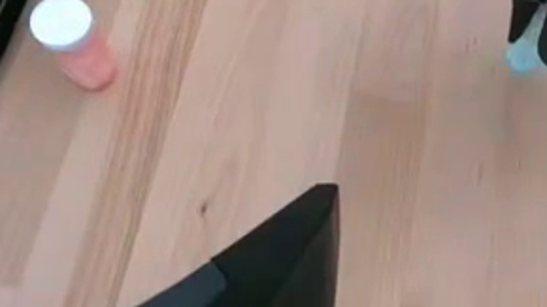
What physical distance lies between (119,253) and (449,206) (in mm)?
176

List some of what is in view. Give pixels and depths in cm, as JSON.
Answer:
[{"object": "pinkish bottle", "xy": [72, 42], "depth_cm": 30.1}]

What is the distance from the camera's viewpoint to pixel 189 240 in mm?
334

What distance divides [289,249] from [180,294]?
0.02 metres

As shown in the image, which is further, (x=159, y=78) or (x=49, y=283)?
(x=159, y=78)

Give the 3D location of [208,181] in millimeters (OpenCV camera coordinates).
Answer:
(-33, 15, 343)

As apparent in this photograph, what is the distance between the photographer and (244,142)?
0.35m

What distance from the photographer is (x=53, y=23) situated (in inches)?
11.89

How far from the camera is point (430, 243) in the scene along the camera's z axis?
331 mm

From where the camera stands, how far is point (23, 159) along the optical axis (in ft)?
1.14

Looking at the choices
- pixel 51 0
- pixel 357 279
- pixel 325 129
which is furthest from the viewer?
pixel 325 129

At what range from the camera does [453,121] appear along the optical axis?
0.35 metres

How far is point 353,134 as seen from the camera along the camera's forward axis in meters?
0.35

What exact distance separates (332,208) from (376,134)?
0.25 meters

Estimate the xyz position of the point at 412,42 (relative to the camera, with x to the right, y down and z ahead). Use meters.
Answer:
(0.086, -0.069, 0.367)

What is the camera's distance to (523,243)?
330 millimetres

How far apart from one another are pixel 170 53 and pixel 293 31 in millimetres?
72

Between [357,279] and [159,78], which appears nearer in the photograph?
[357,279]
